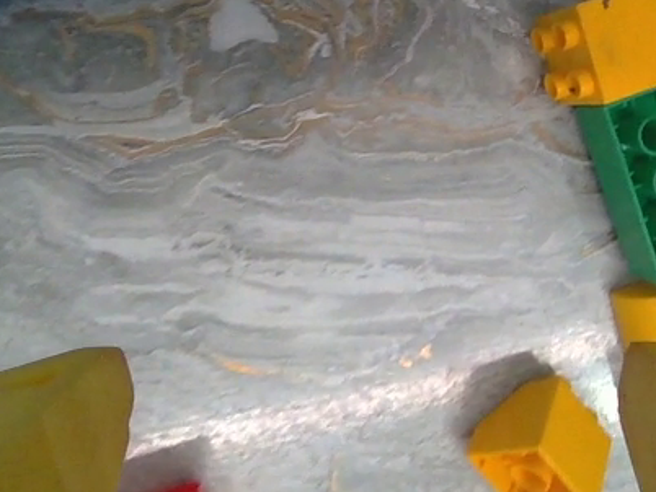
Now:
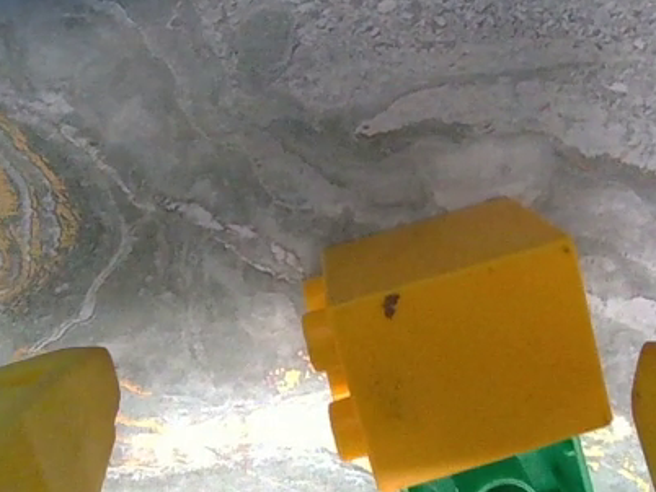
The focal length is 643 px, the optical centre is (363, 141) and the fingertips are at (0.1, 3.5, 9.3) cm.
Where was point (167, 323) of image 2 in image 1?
[452, 64]
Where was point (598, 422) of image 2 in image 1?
out of view
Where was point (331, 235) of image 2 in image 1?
[538, 11]
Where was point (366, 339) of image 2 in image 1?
[595, 20]
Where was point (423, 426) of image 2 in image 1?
[624, 66]
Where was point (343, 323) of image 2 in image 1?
[584, 13]
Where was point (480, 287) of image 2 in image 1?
out of view
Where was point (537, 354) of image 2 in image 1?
out of view
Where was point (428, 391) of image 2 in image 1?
[625, 47]
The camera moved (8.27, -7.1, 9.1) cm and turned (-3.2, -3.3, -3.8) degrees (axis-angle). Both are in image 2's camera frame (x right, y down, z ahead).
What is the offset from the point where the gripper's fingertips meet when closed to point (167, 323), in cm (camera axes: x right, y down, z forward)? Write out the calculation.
Same point in image 1: (452, 64)
Lens distortion: small
Corrected for the turn = (452, 64) rotated by (3.2, 3.3, 3.8) degrees = (497, 34)
Disparity in x = 497 - 167 = 330 px
Pixels from centre = 497 - 363 = 134 px
Depth = (focal length * move right - pixels from centre * move ahead) / disparity = (643 * 8.27 - 134 * 9.1) / 330 = (5317.61 - 1219.4) / 330 = 4098.21 / 330 = 12.4 cm
Right of the camera = (x - centre x) * depth / focal length = (167 - 363) * 12.4 / 643 = -3.8 cm
Down from the camera = (y - centre y) * depth / focal length = (323 - 141) * 12.4 / 643 = 3.5 cm
From the fingertips = (right, down, depth) - fingertips = (-3.8, 3.5, 12.4) - (0.1, 3.5, 9.3) = (-3.9, 0.0, 3.1) cm
Would the fingertips close on that exact spot? no
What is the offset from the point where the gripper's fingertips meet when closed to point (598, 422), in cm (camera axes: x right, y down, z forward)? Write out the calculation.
Same point in image 1: out of view, so can't triangulate
Depth by eye ≈ 9.9 cm
Right of the camera = (x - centre x) * depth / focal length = (598 - 363) * 9.9 / 643 = 3.6 cm
Down from the camera = (y - centre y) * depth / focal length = (422 - 141) * 9.9 / 643 = 4.3 cm
From the fingertips = (right, down, depth) - fingertips = (3.6, 4.3, 9.9) - (0.1, 3.5, 9.3) = (3.5, 0.8, 0.6) cm
Would the fingertips close on that exact spot? maybe
